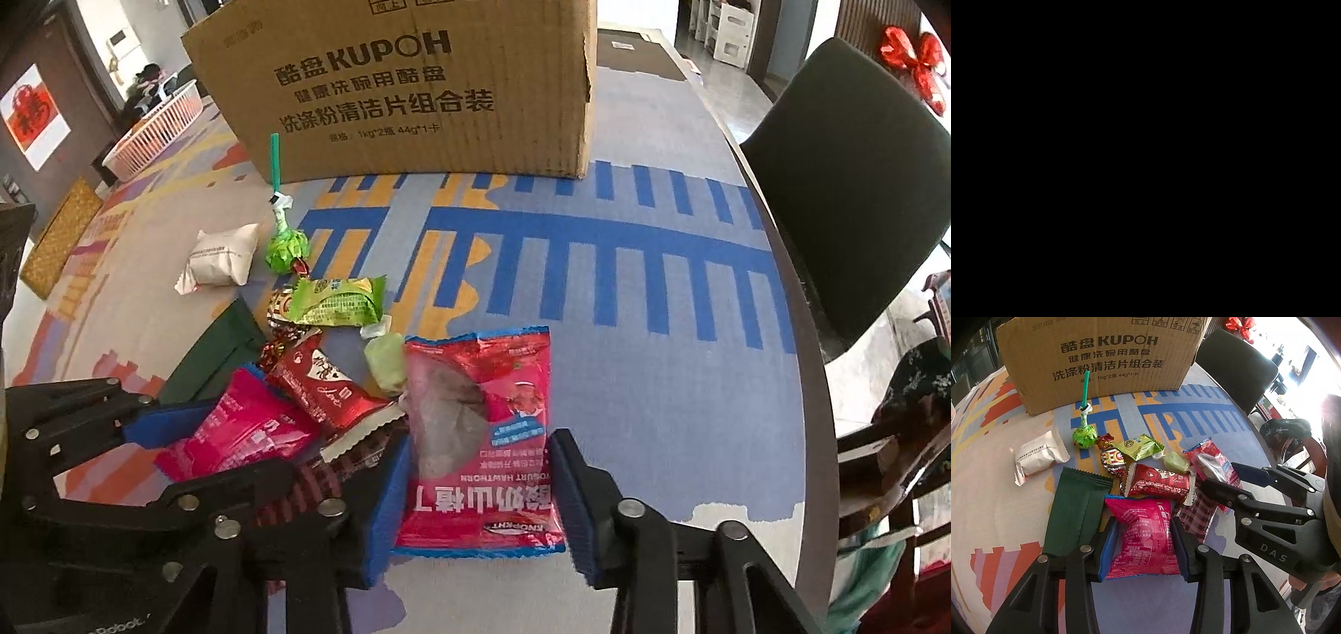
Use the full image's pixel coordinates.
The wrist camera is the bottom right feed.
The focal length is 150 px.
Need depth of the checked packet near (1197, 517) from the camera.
5.1 in

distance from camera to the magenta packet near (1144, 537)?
3.6 in

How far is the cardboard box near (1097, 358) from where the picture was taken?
4.5 in

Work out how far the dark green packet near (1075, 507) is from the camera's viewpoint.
4.6 in

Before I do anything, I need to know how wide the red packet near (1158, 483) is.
0.9 in

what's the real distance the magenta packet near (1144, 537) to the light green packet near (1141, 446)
3.2 in

